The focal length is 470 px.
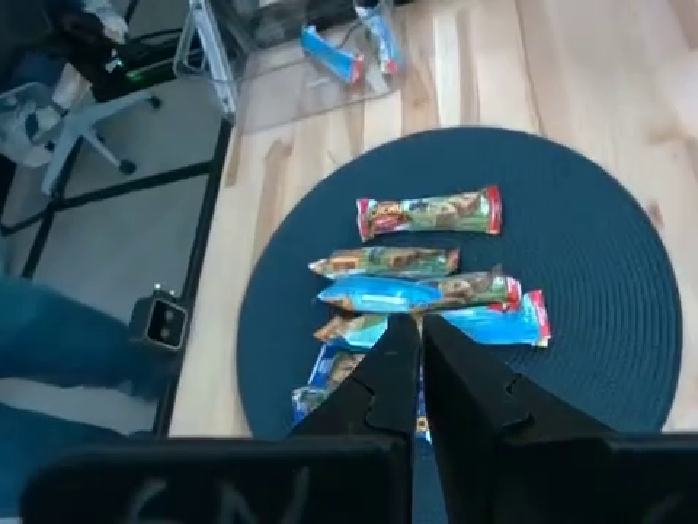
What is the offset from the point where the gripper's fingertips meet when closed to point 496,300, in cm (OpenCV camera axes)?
(9.7, 1.2, 25.5)

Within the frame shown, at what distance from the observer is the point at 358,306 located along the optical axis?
398 millimetres

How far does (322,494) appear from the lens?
35 mm

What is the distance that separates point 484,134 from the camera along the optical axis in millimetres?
461

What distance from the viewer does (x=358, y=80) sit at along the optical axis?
0.559m

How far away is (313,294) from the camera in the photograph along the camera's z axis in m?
0.454

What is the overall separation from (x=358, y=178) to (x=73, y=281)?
72.75 inches

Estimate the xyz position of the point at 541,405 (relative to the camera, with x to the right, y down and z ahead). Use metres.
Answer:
(0.027, 0.020, 0.064)

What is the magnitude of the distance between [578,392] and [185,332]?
367 mm

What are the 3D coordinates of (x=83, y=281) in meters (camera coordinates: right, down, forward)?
(-1.045, 0.077, 1.944)

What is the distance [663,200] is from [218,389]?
1.387 ft

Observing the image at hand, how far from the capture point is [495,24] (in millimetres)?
529

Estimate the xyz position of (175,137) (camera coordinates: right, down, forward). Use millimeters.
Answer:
(-765, -552, 2150)

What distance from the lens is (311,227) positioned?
0.493 m

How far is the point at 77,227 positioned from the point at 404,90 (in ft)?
6.618

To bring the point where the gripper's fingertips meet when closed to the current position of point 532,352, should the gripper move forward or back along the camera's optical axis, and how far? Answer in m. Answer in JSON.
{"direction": "forward", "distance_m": 0.242}

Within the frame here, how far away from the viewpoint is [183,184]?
6.484 feet

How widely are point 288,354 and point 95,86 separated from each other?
59.7 centimetres

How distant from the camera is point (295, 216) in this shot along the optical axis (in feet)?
1.671

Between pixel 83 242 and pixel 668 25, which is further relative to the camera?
pixel 83 242

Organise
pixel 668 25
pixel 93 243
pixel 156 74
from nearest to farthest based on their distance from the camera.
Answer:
pixel 668 25 < pixel 156 74 < pixel 93 243

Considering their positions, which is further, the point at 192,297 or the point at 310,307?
the point at 192,297

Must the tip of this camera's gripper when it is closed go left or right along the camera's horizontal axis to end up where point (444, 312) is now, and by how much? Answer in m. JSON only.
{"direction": "right", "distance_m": 0.056}

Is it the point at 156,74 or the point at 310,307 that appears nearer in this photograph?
the point at 310,307

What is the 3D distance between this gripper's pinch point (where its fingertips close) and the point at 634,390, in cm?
28.0

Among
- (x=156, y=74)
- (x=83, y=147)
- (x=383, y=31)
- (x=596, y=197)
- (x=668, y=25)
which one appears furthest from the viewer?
(x=83, y=147)

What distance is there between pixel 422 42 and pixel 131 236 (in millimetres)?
1690
